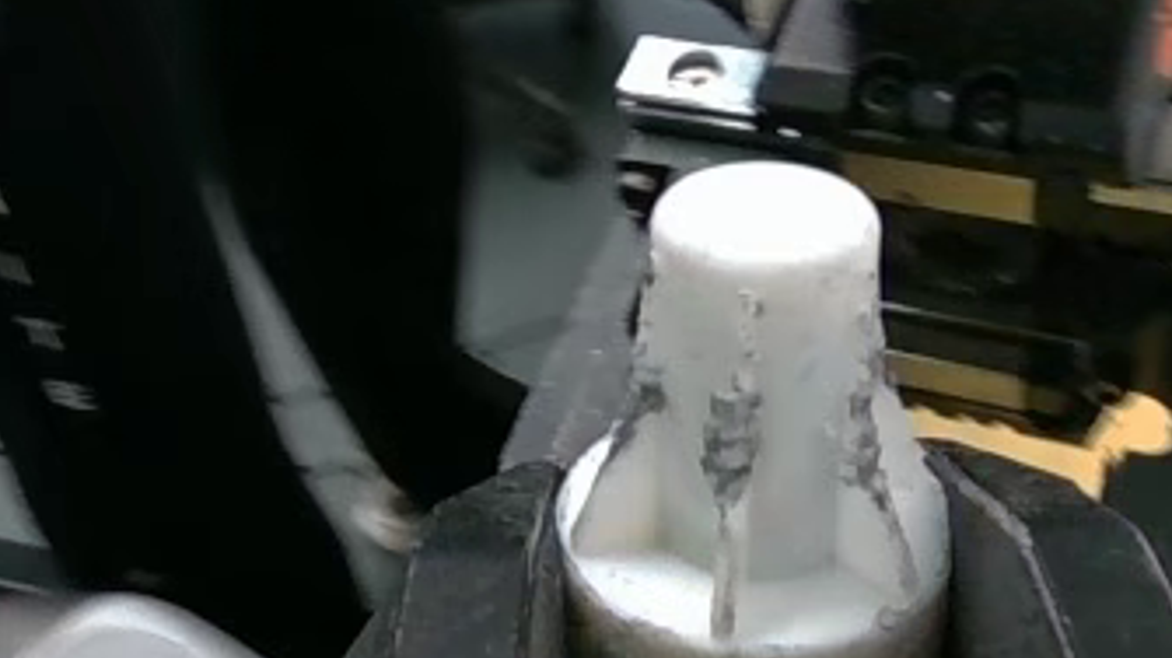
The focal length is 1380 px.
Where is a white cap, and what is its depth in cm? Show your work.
Position in the image: (753, 526)
Opposite edges: (565, 516), (942, 516)
Size in the image = 942 - 565 = 377 px
True size ≈ 2.4 cm
Depth = focal length × true size / size in the image = 1380 × 2.4 / 377 = 8.8 cm
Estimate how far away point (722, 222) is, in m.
0.081
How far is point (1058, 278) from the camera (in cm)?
14.4
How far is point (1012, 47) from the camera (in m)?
0.135
